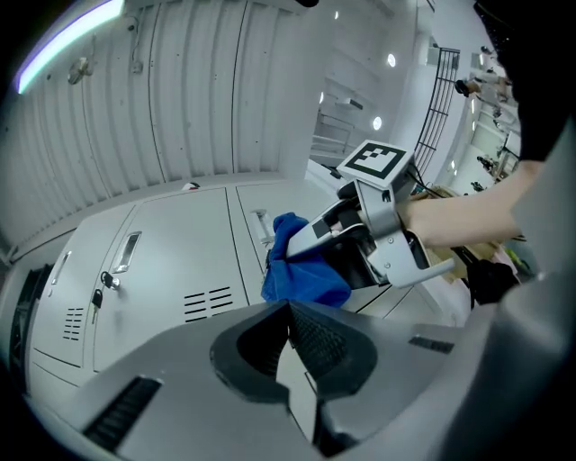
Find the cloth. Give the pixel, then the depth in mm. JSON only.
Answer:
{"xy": [301, 271], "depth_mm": 156}

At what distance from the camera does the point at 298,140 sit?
1.144 m

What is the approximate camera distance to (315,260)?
16.5cm

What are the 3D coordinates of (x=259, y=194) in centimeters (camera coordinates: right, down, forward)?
(-7.7, -10.7, 37.1)

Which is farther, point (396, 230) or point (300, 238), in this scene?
point (300, 238)

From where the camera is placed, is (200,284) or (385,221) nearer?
(385,221)

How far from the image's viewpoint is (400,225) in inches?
3.96

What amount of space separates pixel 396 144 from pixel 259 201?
7.284 meters

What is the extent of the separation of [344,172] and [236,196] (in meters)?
0.291

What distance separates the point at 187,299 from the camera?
146 mm

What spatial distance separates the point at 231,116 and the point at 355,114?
4934mm

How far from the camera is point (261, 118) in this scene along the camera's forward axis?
3.544ft

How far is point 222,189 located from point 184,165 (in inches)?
47.30

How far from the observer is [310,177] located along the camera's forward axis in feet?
6.154

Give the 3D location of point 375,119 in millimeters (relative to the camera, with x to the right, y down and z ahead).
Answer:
(3449, -4390, 3808)

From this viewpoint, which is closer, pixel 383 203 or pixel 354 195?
pixel 383 203

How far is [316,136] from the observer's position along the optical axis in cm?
347.6

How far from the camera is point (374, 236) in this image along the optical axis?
0.112 meters
